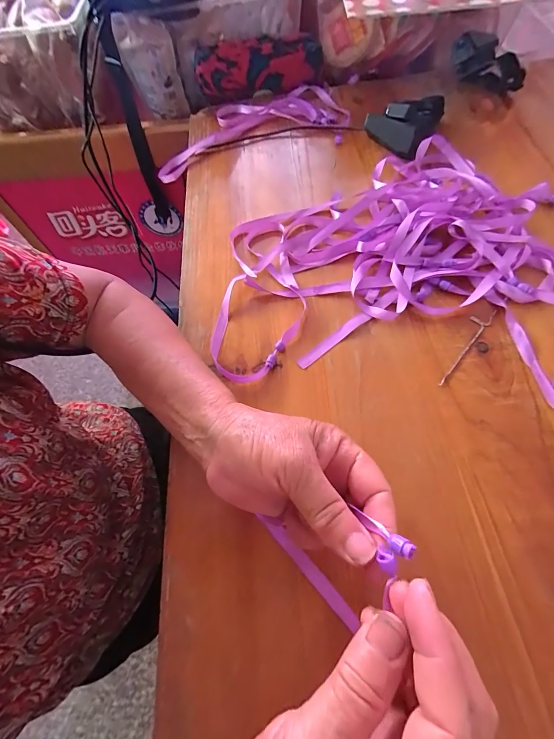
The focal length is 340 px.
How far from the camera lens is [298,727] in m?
0.129

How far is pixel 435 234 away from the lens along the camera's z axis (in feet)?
1.129

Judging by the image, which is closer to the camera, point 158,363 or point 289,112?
point 158,363

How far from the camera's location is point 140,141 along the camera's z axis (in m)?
0.572

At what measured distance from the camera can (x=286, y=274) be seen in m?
0.356

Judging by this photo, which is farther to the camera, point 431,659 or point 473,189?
point 473,189

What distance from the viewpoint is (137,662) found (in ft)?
2.707

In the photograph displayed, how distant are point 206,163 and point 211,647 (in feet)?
1.716

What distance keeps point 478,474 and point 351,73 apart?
58.7cm

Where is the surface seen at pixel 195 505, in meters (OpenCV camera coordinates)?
(-0.065, 0.109, 0.273)

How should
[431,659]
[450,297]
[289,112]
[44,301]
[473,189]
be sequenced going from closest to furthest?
1. [431,659]
2. [44,301]
3. [450,297]
4. [473,189]
5. [289,112]

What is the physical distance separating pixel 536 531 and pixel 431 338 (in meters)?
0.161

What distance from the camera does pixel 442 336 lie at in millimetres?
306

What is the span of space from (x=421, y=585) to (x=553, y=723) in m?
0.149

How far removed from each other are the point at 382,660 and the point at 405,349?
8.73 inches

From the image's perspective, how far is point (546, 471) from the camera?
24.7 centimetres

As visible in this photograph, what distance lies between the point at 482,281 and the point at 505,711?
0.307 meters

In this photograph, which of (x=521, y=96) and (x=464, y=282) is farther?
(x=521, y=96)

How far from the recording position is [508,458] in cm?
25.4

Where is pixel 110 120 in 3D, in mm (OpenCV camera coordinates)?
(-268, -399, 547)

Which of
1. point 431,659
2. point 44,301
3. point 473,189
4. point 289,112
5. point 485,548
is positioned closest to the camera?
point 431,659

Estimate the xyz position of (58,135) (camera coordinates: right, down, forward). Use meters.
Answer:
(-0.379, -0.406, 0.592)

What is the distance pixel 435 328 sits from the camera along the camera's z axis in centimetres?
31.2
